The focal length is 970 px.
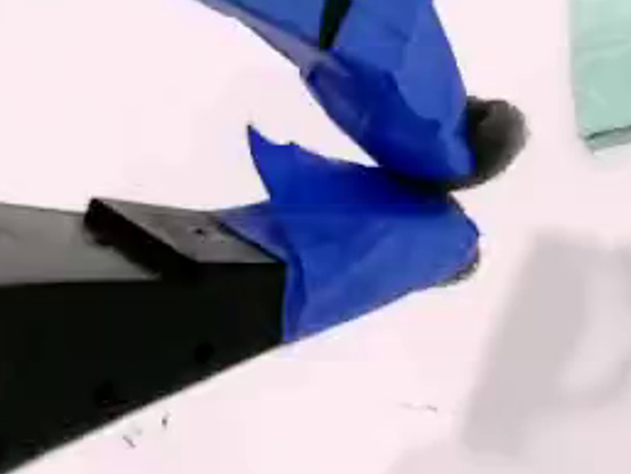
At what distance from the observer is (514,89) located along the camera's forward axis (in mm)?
163

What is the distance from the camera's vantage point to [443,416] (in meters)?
0.167

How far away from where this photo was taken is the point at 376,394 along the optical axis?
180mm

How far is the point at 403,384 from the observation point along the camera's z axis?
175mm

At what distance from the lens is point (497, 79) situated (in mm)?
166

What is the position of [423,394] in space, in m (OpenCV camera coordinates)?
(0.019, 0.028, 0.171)

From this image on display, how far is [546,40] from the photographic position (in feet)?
0.524

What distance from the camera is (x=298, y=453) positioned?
193 millimetres

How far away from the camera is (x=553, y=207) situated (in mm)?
155

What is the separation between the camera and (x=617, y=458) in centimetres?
14.0

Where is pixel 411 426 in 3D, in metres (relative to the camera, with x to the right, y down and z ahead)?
(0.017, 0.034, 0.172)
